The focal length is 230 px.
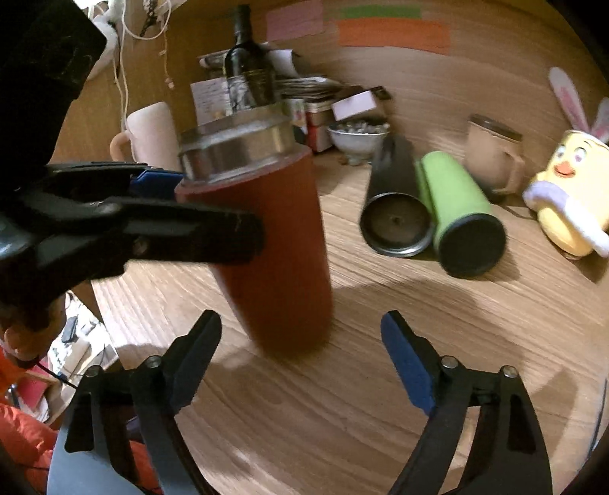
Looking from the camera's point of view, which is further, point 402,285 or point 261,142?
point 402,285

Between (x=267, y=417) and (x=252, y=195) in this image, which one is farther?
(x=267, y=417)

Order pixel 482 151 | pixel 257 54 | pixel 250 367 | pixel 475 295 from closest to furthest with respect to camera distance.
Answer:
pixel 250 367 → pixel 475 295 → pixel 482 151 → pixel 257 54

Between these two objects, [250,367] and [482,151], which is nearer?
[250,367]

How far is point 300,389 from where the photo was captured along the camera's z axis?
0.408 feet

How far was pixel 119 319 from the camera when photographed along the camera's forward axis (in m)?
0.166

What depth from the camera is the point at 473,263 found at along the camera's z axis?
160mm

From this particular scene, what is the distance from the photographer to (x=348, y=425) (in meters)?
0.104

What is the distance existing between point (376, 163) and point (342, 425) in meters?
0.244

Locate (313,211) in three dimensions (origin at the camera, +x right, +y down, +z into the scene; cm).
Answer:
(0.6, -1.7, 9.7)

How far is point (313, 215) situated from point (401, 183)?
11.9 cm

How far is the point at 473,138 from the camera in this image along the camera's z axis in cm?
23.6

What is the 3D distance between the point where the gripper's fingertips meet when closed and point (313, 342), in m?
0.022

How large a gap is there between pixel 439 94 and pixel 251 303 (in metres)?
0.425

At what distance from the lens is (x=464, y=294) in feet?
0.526

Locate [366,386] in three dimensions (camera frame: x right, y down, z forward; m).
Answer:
(0.040, 0.080, 0.121)

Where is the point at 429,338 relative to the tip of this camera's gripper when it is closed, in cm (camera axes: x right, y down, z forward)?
(9.0, 2.3, 0.9)

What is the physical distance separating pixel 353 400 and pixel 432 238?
0.143 m

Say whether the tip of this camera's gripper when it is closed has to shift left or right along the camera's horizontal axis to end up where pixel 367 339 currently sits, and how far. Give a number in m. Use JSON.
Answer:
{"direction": "right", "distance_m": 0.044}

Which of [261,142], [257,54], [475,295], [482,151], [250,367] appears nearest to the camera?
[261,142]

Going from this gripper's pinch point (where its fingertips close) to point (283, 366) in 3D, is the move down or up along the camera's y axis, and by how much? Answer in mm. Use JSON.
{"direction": "down", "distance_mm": 35}

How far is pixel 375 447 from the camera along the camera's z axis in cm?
9.1

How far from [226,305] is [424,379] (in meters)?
0.150

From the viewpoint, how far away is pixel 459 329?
13.8 cm

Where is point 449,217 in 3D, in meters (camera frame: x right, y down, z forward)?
(0.118, -0.028, 0.155)

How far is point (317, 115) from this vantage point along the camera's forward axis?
0.348m

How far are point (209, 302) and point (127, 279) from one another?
0.117m
